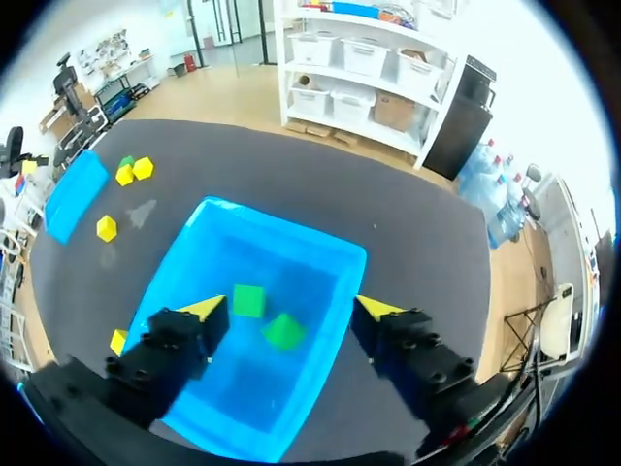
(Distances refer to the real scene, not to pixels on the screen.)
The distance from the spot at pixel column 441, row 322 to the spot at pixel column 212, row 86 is 3112 mm.
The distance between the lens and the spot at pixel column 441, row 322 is 194 mm.
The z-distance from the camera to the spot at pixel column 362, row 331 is 89 mm.
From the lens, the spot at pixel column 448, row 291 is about 214 mm away.
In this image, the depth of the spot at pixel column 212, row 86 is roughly 2141 mm.
